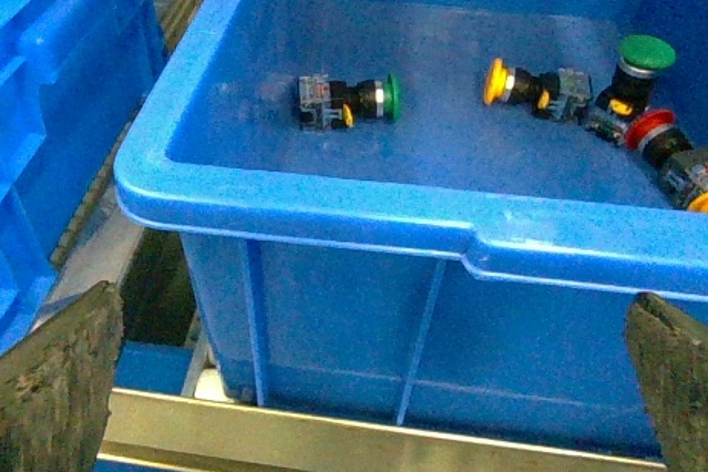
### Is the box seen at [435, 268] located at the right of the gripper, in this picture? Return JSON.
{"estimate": true}

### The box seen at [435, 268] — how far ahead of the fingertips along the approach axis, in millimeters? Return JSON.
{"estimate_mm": 88}

